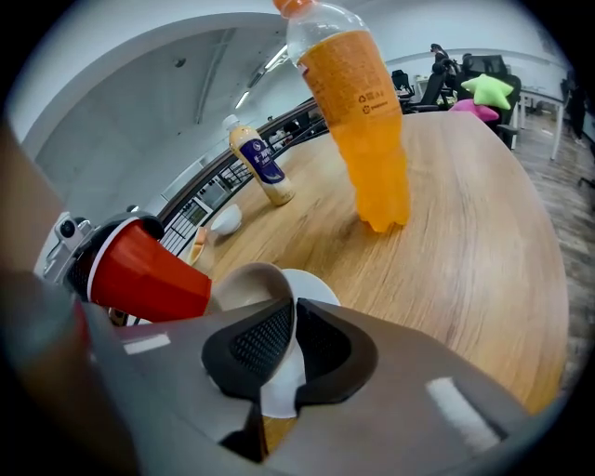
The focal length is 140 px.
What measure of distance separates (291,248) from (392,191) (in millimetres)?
156

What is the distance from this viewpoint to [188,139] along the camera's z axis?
4195 mm

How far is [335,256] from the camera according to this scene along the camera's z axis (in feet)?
0.55

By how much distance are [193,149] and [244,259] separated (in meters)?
6.98

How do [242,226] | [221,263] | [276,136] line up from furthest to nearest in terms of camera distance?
[276,136], [242,226], [221,263]

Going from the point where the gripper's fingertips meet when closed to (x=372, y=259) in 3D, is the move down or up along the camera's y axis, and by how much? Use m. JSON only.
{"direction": "up", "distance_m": 0.025}

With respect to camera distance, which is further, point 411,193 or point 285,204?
point 285,204

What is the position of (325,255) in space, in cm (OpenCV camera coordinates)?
(3.6, 2.8, 17.5)

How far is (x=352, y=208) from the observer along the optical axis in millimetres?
205

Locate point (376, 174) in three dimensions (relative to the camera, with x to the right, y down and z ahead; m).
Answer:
(0.065, -0.048, 0.102)

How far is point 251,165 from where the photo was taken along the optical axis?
26.9 cm

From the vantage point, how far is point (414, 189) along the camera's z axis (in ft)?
0.54

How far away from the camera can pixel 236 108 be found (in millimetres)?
4277

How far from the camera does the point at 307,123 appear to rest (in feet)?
8.85

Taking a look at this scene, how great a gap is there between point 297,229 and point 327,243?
72 mm

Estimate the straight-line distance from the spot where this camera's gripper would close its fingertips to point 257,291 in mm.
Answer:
41

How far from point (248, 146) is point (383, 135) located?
246 mm

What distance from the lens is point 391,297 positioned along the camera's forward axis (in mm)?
105

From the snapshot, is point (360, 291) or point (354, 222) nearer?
point (360, 291)

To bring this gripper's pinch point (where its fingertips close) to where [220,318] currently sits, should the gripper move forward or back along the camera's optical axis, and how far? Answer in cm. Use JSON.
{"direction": "back", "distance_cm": 3.7}

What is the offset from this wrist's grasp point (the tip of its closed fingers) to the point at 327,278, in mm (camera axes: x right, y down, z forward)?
(41, -2, 46)

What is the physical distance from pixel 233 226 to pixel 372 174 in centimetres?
35.6

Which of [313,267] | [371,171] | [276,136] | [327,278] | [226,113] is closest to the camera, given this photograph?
[371,171]

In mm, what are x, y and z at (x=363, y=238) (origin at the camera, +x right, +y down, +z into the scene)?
(80, 6, 162)

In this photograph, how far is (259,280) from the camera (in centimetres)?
12.9

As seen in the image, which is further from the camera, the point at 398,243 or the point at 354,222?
the point at 354,222
